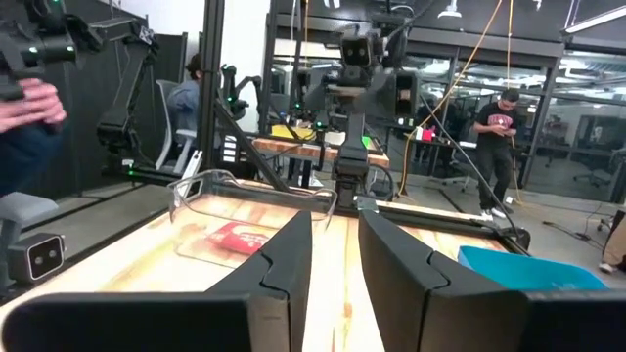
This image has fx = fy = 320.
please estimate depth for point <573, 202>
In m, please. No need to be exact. 4.3 m.
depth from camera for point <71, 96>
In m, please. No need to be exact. 2.7 m.
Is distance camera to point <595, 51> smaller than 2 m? No.
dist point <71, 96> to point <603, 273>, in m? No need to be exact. 4.7 m.
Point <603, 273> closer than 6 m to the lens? Yes.
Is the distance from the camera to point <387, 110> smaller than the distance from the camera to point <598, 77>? Yes.
